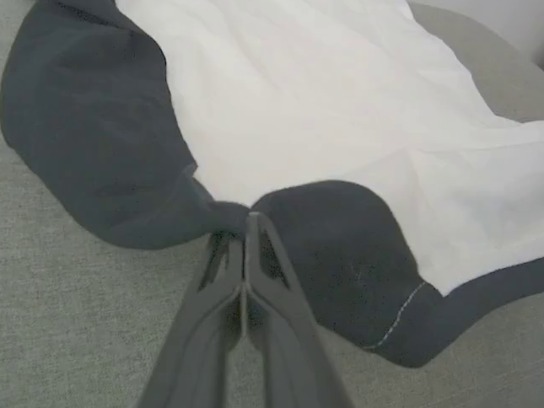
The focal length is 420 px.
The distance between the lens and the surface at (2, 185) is 7.6 in.
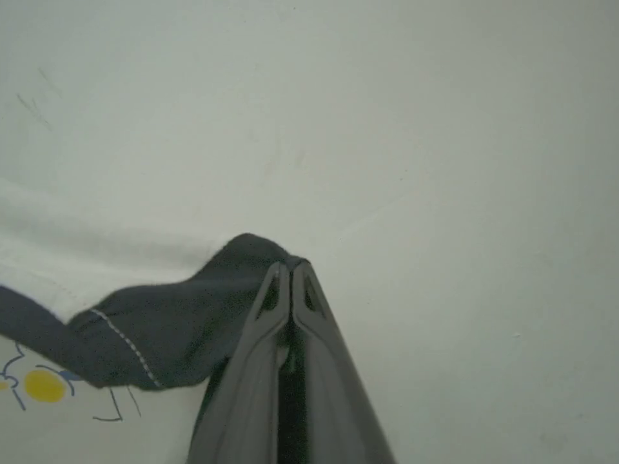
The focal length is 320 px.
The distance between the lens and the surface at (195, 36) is 7.9 in.
